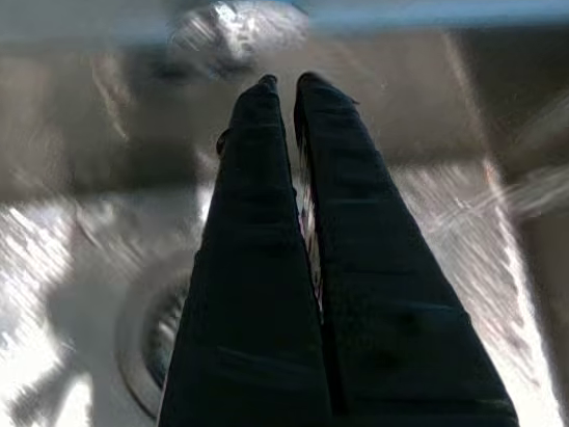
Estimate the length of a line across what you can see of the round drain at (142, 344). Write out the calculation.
True span ≈ 8.2 cm
Opposite edges: (131, 391), (164, 260)
Span in pixels = sqrt((164 - 131)^2 + (391 - 260)^2) = 135 px
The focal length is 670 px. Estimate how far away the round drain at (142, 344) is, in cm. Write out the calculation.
Depth = focal length * true span / span in pixels = 670 * 8.2 / 135 = 40.7 cm
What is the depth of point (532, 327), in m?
0.452
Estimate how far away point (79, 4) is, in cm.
26.1
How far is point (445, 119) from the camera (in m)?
0.393
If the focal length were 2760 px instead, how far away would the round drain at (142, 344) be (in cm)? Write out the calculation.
Depth = focal length * true span / span in pixels = 2760 * 8.2 / 135 = 167.6 cm
